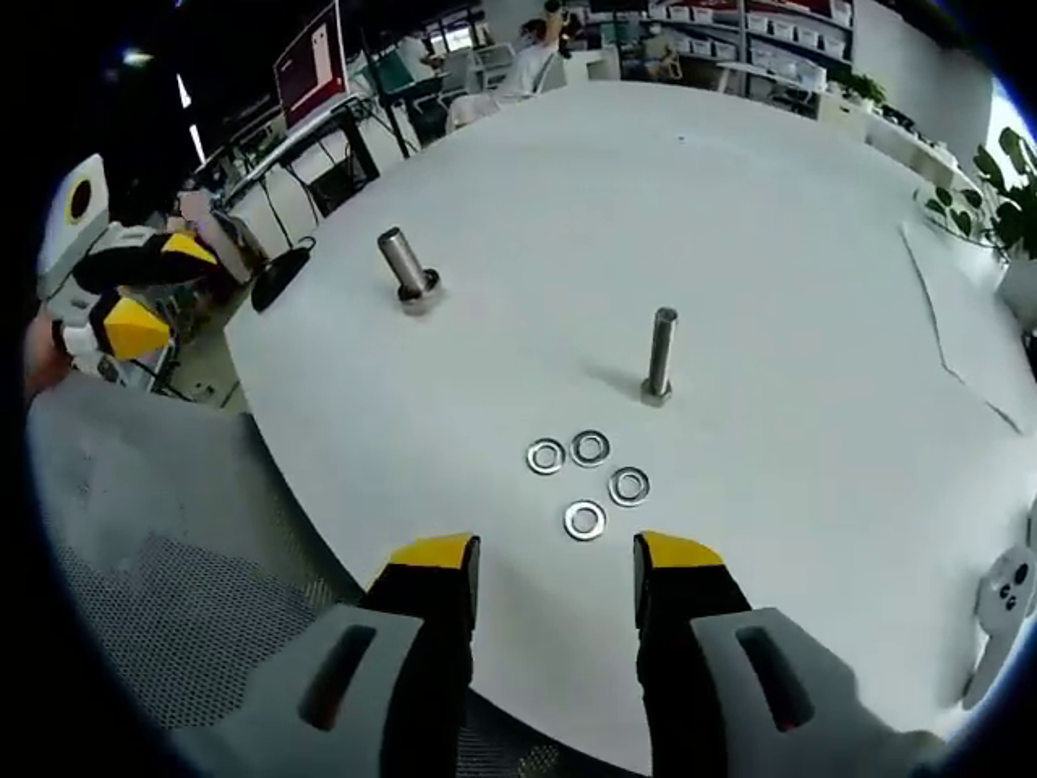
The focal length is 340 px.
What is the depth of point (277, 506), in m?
0.204
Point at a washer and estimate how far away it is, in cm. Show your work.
Pixel: (577, 506)
Opposite edges: (564, 520), (605, 520)
Apparent size = 605 - 564 = 41 px
True size: about 1.9 cm
Depth = focal length * true size / apparent size = 340 * 1.9 / 41 = 15.8 cm
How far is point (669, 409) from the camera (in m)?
0.170
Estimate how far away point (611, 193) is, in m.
0.293
